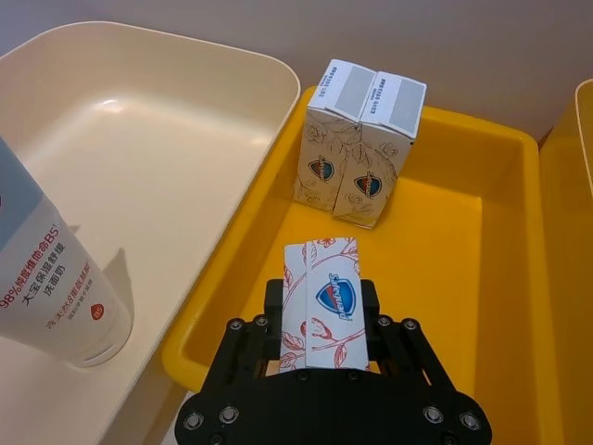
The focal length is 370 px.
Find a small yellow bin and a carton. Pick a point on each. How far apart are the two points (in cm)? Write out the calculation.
Small yellow bin: pixel (454, 260), depth ≈ 28.5 cm
Carton: pixel (390, 120), depth ≈ 22.1 cm
Gap across the image ≈ 11.3 cm
Depth gap = 28.5 − 22.1 = 6.4 cm
Straight-line distance = √(gap across the image² + depth gap²) = √(11.3² + 6.4²) = 13.0 cm
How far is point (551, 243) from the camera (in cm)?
20.4
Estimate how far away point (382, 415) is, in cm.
10.9
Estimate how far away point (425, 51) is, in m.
0.27
